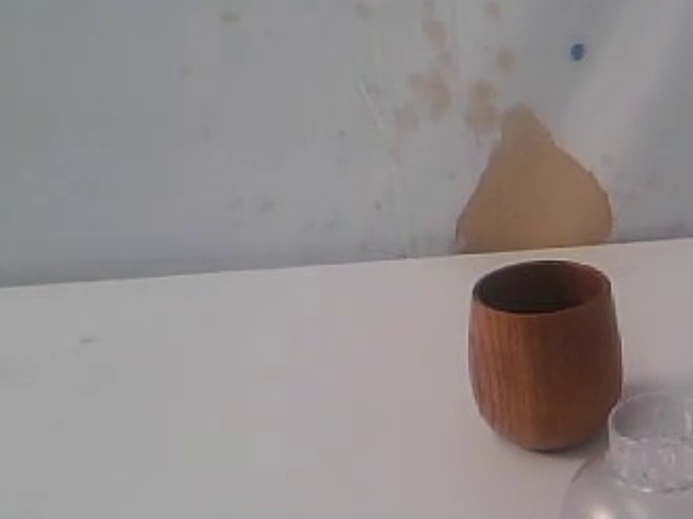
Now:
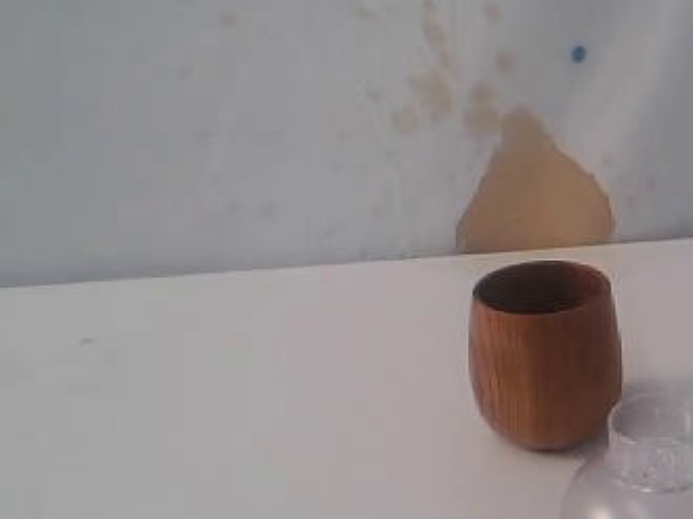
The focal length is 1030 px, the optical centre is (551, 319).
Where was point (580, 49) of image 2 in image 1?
[579, 47]
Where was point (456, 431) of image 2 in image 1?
[456, 431]
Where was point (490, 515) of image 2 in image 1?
[490, 515]
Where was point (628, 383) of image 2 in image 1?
[629, 383]
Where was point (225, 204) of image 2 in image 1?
[225, 203]
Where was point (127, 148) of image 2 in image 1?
[126, 146]
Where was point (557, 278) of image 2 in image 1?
[557, 278]
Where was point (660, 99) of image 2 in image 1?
[660, 98]
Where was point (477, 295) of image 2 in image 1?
[477, 294]
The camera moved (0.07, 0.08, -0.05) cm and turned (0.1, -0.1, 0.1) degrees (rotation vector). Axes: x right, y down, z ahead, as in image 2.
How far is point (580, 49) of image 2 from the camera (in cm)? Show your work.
In image 1: (579, 47)
Lens distortion: small
With the camera's turn undone = (579, 47) rotated by (-0.1, 0.1, -0.1) degrees = (580, 49)
Shift in x = 580 - 580 = 0 px, too small to triangulate
Depth by eye ≈ 65.1 cm
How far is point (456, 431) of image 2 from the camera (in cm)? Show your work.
In image 1: (456, 431)
Lens distortion: small
With the camera's turn undone = (456, 431) rotated by (-0.1, 0.1, -0.1) degrees = (458, 433)
Shift in x = 458 - 456 = 2 px, too small to triangulate
Depth by eye ≈ 51.1 cm
